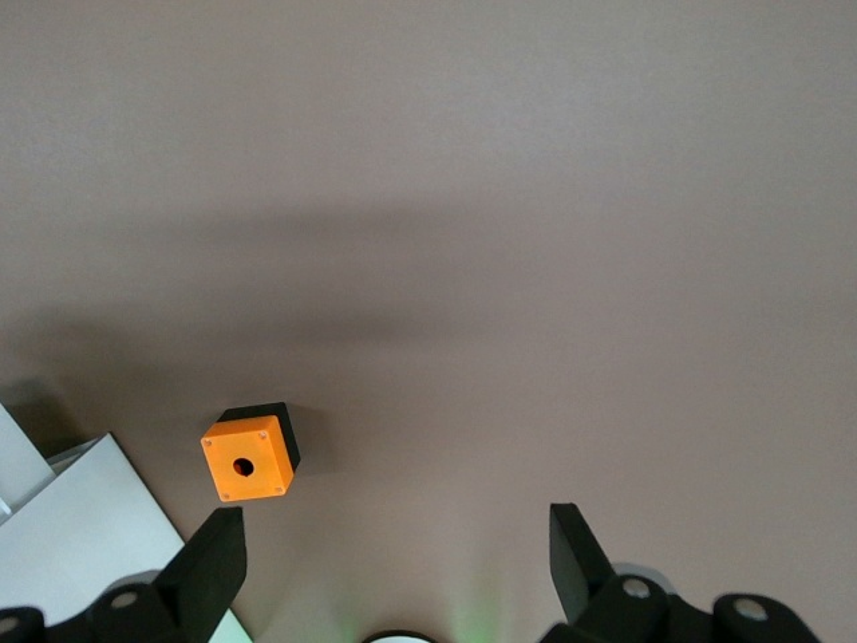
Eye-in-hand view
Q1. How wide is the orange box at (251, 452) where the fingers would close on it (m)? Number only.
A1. 0.093

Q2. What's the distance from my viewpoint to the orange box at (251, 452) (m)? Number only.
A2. 0.524

